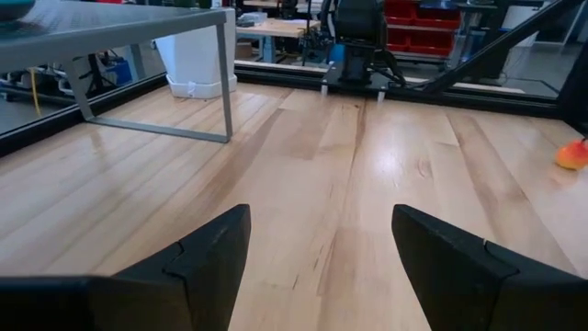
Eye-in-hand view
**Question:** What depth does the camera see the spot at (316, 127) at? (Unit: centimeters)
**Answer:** Maybe 43.9cm.

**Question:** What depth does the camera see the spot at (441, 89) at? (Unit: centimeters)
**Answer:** Maybe 53.5cm.

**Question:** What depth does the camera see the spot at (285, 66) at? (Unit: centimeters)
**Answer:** Maybe 67.1cm.

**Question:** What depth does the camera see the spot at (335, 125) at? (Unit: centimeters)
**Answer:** Maybe 44.4cm.

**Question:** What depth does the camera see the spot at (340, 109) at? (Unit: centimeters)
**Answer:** Maybe 50.2cm.

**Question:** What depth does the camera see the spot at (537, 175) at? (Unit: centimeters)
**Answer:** Maybe 34.6cm.

